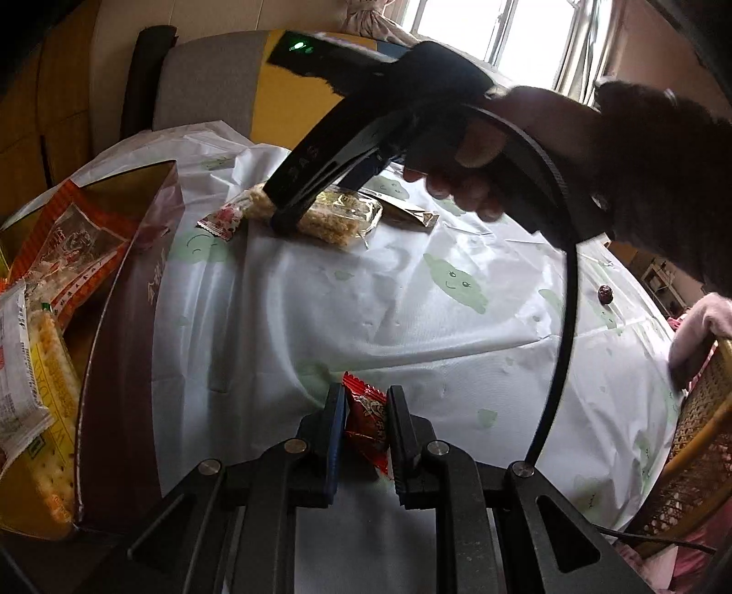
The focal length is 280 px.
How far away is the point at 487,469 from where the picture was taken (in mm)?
69

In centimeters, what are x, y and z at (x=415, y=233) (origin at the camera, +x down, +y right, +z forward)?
(-8.2, 4.9, 25.8)

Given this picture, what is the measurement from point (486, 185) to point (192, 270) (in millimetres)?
185

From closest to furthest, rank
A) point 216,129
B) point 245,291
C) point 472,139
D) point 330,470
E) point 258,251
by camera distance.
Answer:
point 330,470 → point 472,139 → point 245,291 → point 258,251 → point 216,129

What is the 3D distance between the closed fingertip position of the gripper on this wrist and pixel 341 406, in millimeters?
29

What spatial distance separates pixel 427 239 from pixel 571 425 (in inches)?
8.01

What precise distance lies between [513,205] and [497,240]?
0.692 ft

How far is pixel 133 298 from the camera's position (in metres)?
0.094

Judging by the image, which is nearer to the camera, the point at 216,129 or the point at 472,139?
the point at 472,139

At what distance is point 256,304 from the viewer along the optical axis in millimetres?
154

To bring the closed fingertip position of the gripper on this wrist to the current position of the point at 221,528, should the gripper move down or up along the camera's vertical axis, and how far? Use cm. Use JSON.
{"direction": "down", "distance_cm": 1.7}

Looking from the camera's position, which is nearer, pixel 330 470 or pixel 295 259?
pixel 330 470

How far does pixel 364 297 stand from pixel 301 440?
113 mm

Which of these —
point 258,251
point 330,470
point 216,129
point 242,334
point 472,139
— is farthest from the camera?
point 216,129

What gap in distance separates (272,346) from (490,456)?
0.409 ft

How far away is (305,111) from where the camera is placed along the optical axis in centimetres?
71.2

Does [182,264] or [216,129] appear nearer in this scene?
[182,264]

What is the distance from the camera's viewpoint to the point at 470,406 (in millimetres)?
139

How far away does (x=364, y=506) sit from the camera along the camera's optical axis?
95mm

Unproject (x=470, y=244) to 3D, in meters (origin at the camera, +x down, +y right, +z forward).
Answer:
(-0.079, 0.114, 0.277)

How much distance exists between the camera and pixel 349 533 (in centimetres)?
8.6

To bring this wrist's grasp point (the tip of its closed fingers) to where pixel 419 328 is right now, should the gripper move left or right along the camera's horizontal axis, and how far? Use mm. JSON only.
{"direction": "right", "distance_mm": 34}

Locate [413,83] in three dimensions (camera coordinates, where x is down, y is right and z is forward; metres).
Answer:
(-0.094, 0.020, 0.082)

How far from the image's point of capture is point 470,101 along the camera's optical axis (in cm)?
8.4

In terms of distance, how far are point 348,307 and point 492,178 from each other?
0.110 metres

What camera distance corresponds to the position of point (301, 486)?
63 millimetres

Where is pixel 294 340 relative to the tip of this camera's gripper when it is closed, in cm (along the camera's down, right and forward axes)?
(-2.4, -3.5, 1.2)
